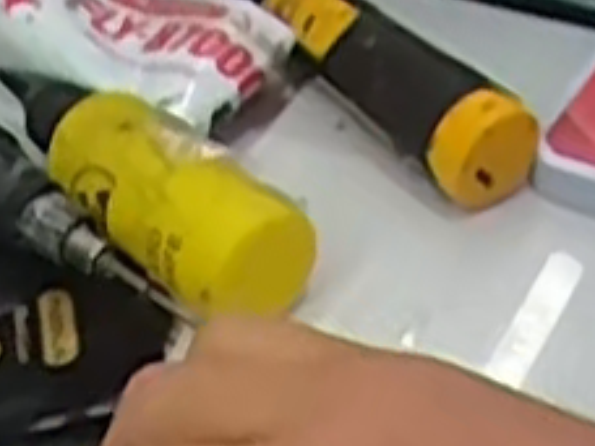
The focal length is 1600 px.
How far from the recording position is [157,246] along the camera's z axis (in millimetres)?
407

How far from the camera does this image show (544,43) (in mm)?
549

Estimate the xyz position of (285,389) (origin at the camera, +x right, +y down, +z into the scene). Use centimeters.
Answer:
(-0.2, 3.1, 29.4)

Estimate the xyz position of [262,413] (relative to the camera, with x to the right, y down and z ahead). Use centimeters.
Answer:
(-0.6, 3.5, 29.2)

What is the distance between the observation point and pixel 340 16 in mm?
494

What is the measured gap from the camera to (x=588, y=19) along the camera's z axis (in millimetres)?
550

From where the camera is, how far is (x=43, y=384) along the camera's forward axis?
39.9 centimetres

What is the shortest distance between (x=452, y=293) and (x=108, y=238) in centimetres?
9.3

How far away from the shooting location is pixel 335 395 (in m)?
0.282

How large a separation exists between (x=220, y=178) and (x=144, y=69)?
80mm

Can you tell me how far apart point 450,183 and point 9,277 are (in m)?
0.124

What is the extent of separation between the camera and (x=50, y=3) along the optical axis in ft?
1.616

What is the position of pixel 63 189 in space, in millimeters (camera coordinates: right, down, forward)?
(-63, -9, 433)

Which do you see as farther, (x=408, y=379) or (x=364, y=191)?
(x=364, y=191)

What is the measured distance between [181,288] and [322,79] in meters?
0.116

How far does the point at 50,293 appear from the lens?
425mm

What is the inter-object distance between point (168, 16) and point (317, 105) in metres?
0.055

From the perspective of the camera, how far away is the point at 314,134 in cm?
48.9

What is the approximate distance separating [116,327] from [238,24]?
122 millimetres

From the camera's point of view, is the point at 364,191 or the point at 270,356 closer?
the point at 270,356
